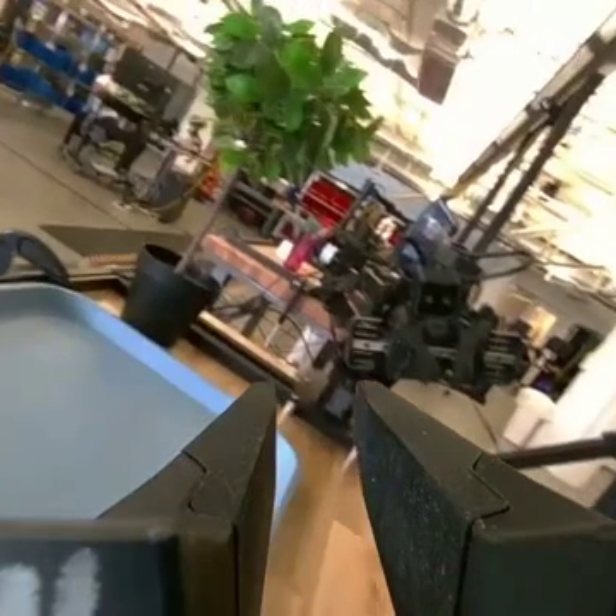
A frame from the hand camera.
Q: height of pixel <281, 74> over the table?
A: Its height is 34.5 centimeters.
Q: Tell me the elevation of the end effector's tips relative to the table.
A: The tips are 21.9 centimeters up.
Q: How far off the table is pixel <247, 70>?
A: Its height is 33.1 centimeters.
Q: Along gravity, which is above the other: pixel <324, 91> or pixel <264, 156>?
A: It's pixel <324, 91>.
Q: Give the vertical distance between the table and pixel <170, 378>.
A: Its height is 0.0 centimeters.
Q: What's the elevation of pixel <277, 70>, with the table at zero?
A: It's 34.6 centimeters up.
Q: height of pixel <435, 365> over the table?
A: Its height is 17.6 centimeters.
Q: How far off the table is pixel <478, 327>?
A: Its height is 23.1 centimeters.
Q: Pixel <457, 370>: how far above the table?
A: Its height is 18.4 centimeters.
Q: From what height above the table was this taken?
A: It's 25.2 centimeters up.
